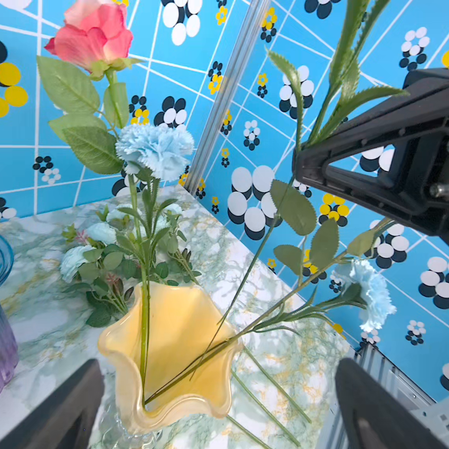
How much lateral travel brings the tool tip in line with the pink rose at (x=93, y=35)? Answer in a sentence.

Measured left/right from the fingertips, the pink rose at (x=93, y=35) sits 116 mm to the left.

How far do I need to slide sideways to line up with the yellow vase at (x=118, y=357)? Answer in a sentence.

The TCP must translate sideways to align with the yellow vase at (x=118, y=357), by 91 mm to the left.

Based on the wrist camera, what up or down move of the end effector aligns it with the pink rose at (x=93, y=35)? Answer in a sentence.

The tool-frame vertical offset from the gripper line to the pink rose at (x=93, y=35) comes out to 123 mm up.

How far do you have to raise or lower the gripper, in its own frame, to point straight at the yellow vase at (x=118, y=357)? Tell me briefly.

The gripper should go 130 mm down.

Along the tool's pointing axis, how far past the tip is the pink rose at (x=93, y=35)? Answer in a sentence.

The forward offset of the pink rose at (x=93, y=35) from the gripper's fingertips along the tool axis is 239 mm.

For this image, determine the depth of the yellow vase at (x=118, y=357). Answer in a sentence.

From the viewpoint of this photo, the yellow vase at (x=118, y=357) is 249 mm away.

